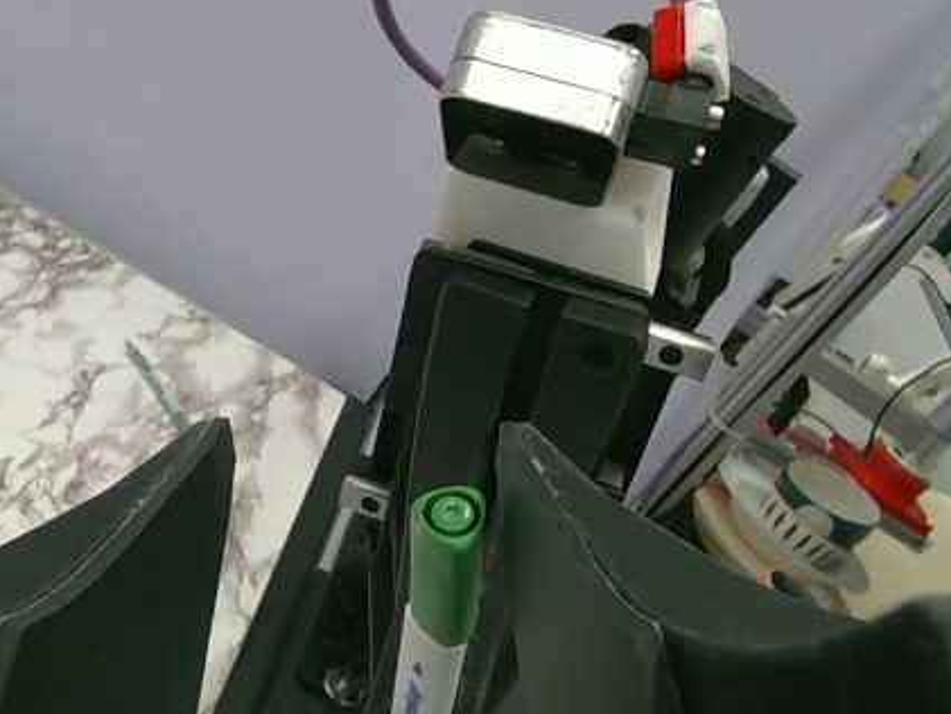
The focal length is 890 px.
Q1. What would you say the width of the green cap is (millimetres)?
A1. 11 mm

